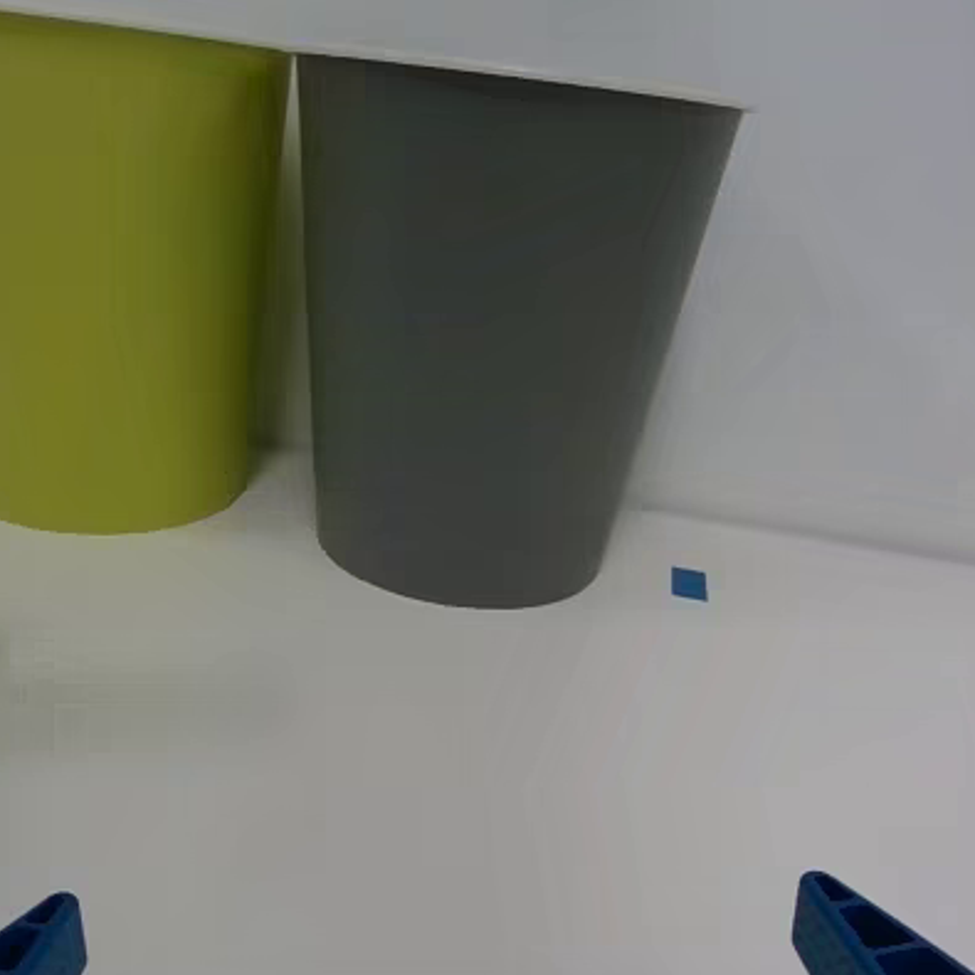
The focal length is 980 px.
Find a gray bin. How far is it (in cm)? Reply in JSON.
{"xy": [492, 319], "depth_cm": 39.5}
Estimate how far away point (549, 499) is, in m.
0.448
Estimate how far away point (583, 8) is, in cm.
50.0
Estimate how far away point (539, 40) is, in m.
0.511
